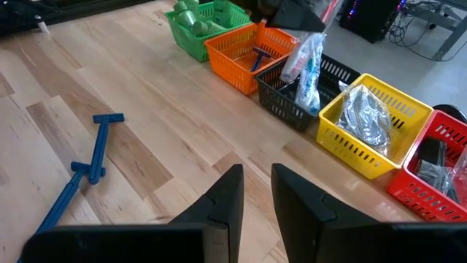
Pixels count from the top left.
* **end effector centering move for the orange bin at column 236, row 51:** left by 1.6 centimetres / up by 4.0 centimetres
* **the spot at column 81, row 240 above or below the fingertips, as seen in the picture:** below
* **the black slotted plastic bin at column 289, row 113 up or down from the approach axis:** down
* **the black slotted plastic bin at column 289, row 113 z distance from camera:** 34.5 centimetres
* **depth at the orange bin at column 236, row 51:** 45.6 centimetres
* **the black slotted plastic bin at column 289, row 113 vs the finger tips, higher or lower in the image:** higher
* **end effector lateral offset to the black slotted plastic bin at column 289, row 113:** right by 6.3 centimetres
